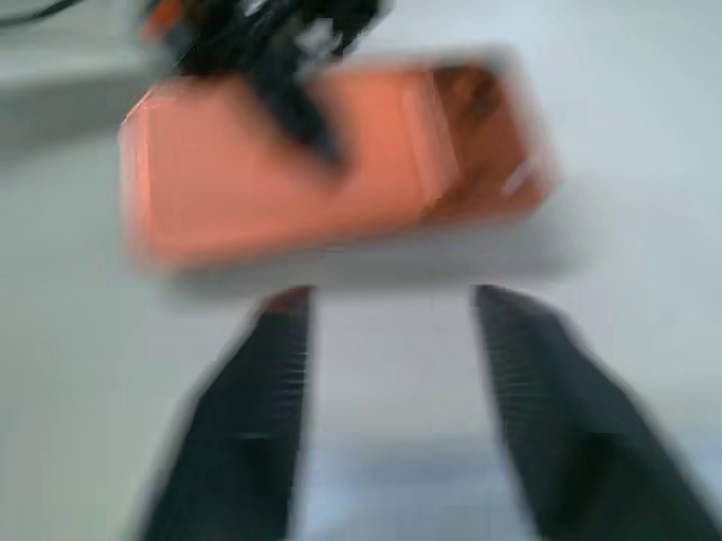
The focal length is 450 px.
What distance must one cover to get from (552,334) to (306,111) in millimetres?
142

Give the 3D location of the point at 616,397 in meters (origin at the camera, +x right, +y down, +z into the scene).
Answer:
(0.038, 0.018, 0.063)

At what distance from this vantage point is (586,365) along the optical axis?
6.7 centimetres

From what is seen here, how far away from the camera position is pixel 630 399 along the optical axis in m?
0.064

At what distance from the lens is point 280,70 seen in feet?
0.587

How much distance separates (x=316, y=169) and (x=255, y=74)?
4.6 centimetres

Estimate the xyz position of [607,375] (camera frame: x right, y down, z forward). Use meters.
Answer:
(0.038, 0.016, 0.066)

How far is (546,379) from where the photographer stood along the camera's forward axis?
0.216ft

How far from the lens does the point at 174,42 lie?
0.585 ft

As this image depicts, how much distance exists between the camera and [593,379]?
0.214 ft

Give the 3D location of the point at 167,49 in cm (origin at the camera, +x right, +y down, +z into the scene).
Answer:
(-7.7, -9.0, 18.0)

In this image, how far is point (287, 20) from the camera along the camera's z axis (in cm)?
19.5

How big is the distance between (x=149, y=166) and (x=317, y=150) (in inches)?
2.56

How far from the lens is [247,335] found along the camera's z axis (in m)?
0.075

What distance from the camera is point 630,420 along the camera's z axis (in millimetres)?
61
